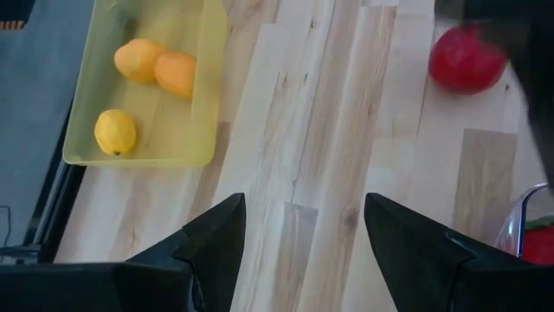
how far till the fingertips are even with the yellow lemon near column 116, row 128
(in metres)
0.268

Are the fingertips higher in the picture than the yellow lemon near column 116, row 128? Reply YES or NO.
NO.

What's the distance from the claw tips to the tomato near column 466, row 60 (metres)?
0.234

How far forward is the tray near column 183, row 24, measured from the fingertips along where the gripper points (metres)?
0.382

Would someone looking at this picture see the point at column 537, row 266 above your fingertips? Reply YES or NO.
NO.

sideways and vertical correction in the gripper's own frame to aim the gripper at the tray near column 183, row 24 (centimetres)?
16.1 to the left / 10.4 up

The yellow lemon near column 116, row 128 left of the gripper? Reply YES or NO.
YES.

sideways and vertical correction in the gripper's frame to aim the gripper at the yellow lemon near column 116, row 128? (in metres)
0.230 to the left / 0.034 down

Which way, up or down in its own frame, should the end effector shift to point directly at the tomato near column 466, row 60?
up

